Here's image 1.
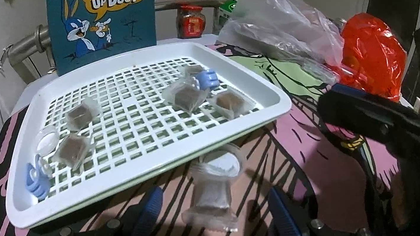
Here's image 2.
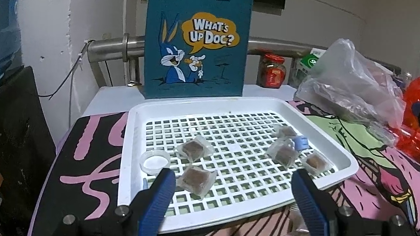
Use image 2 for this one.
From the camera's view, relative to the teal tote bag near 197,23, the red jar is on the right.
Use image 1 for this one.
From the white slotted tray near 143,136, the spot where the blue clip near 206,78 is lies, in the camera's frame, 6 centimetres to the right, 7 centimetres up and 3 centimetres forward.
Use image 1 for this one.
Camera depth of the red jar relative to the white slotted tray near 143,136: farther.
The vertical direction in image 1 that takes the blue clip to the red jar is up.
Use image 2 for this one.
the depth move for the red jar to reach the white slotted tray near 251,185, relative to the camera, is closer
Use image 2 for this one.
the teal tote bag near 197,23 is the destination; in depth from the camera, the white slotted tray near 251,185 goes farther
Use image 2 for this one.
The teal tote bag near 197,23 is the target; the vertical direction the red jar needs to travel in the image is up.
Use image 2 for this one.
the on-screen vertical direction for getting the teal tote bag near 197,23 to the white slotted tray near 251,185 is down
